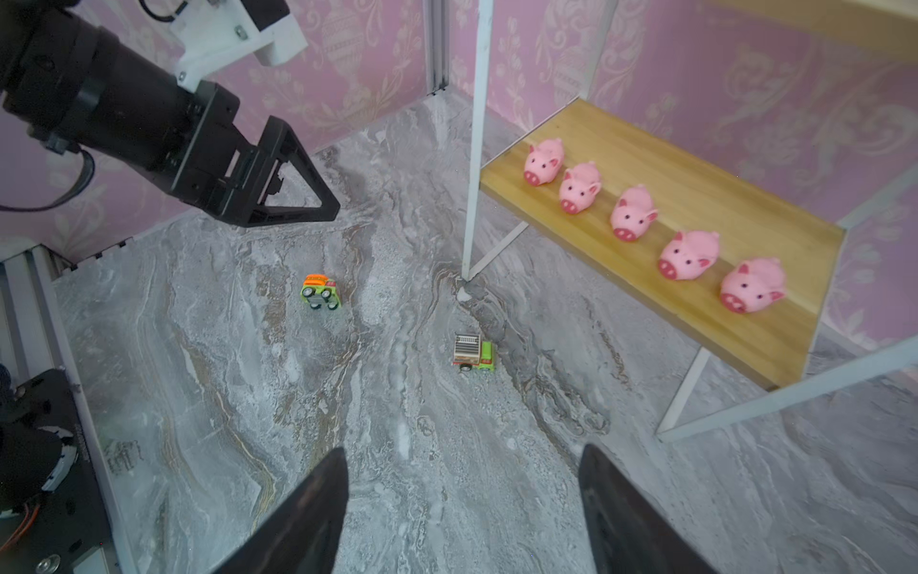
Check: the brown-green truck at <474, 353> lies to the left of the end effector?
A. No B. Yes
A
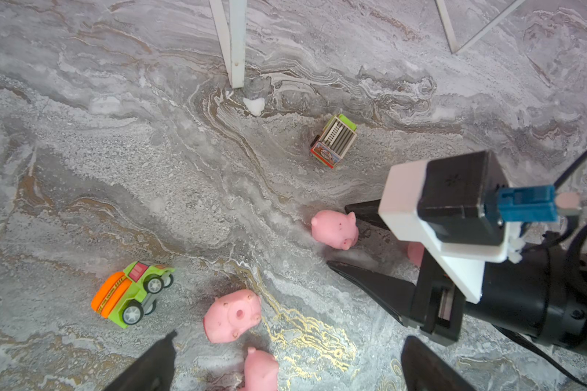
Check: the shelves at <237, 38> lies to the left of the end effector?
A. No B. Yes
B
